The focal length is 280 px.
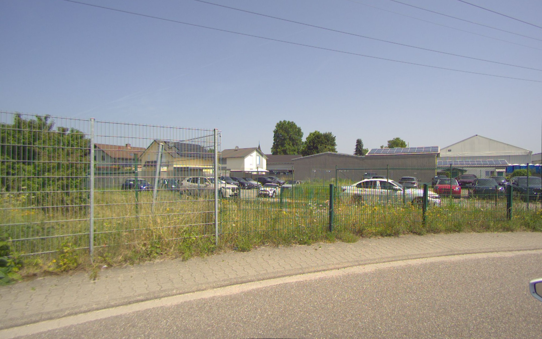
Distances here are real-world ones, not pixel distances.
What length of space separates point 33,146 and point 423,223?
11368 millimetres

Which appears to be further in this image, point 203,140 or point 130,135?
point 203,140

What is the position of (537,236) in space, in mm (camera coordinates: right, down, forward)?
(5860, 1381, 6167)

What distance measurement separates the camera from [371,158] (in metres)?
45.2

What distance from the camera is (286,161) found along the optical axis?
78124 millimetres

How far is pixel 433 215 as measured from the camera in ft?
22.2

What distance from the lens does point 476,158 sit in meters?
60.1

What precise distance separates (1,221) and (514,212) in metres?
10.8

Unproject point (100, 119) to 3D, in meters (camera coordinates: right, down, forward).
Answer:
(-2.60, -0.74, 4.17)

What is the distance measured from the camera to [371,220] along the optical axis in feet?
21.0

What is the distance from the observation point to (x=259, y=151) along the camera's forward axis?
66.8 m

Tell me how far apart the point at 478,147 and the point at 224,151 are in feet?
205

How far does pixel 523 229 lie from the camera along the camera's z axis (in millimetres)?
6826

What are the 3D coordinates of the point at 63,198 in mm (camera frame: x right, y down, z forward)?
(-6481, 790, 8577)

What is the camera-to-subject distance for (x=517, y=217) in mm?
7008

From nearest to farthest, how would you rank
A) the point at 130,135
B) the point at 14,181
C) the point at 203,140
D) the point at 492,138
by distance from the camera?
the point at 130,135 → the point at 203,140 → the point at 14,181 → the point at 492,138

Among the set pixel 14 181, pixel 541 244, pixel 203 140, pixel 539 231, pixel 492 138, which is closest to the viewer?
pixel 203 140

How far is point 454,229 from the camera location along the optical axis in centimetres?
661

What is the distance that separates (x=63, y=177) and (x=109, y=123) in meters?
5.91

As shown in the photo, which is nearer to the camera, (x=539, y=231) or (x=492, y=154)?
(x=539, y=231)

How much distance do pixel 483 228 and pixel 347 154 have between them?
136 ft

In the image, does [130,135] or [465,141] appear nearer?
[130,135]

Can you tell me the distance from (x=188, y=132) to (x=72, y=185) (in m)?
7.25
